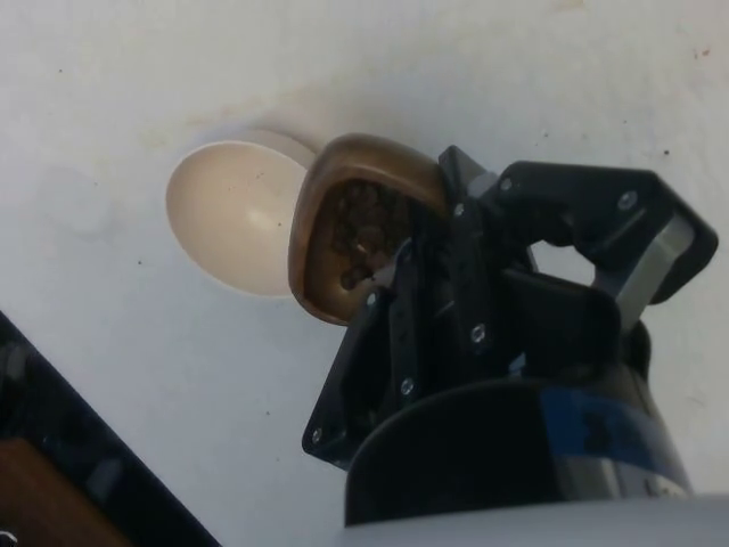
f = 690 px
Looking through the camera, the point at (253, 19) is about 41 centimetres away.
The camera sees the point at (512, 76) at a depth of 40 centimetres.
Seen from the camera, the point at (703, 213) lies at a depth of 43 centimetres.
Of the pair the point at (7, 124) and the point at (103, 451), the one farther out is the point at (103, 451).
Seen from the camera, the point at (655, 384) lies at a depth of 52 centimetres.
